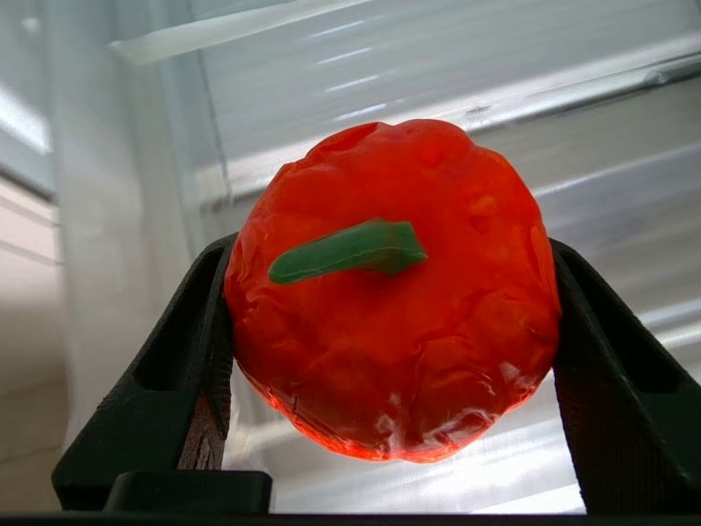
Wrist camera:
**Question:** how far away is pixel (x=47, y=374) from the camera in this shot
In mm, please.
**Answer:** 879mm

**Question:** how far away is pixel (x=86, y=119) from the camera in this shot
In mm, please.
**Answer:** 259mm

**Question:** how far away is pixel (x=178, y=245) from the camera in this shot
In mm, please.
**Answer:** 279mm

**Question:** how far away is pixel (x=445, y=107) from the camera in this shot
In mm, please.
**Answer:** 338mm

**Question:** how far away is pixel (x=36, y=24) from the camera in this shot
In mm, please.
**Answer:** 253mm

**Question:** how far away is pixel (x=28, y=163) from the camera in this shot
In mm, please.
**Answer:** 283mm

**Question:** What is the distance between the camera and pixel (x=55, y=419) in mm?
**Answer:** 1140mm

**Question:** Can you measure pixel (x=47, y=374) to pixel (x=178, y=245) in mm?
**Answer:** 792mm

